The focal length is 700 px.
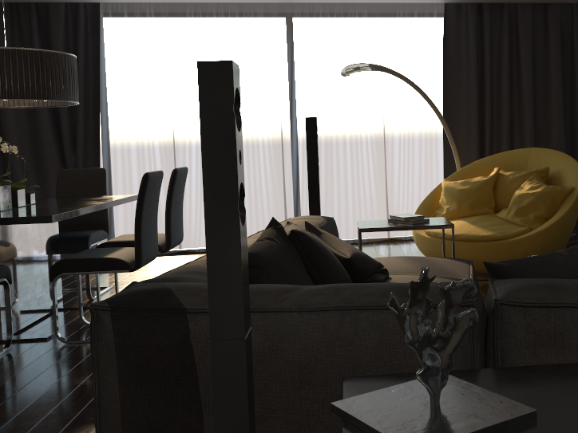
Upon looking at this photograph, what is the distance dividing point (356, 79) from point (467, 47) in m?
1.23

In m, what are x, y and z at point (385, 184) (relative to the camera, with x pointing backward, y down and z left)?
(-7.57, -0.34, -1.05)

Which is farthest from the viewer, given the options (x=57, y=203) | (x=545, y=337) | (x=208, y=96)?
(x=57, y=203)

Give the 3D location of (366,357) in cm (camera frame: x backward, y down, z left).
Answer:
(-182, 36, -20)

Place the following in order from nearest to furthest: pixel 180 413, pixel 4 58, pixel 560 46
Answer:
1. pixel 180 413
2. pixel 4 58
3. pixel 560 46

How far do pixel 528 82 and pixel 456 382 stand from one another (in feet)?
20.6

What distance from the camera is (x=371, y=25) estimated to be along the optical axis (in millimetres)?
7408

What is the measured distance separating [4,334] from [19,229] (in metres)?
0.65

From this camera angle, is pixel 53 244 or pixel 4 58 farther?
pixel 53 244

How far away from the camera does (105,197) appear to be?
5.41 meters

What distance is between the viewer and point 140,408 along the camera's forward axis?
197 centimetres

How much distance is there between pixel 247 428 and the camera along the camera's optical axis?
60.8 inches

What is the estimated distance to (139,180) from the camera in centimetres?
755

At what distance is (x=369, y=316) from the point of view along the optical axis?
183 cm

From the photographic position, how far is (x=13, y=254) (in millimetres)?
4633

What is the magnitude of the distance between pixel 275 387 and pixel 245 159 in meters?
5.78

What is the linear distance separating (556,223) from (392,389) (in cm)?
386

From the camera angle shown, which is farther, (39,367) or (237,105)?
(39,367)

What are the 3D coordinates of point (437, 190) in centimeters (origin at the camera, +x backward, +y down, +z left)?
(-618, -22, -133)

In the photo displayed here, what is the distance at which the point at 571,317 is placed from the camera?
1701 mm

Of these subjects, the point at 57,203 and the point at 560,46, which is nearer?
the point at 57,203

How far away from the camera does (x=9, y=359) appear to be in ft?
13.5

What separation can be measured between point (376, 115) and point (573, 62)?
2213mm
